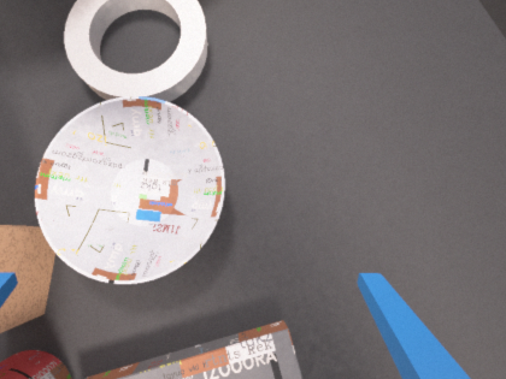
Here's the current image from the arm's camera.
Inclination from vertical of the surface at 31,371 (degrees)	0
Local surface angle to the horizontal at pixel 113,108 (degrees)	51
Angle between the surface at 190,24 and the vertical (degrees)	90
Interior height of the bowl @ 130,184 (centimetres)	4.0
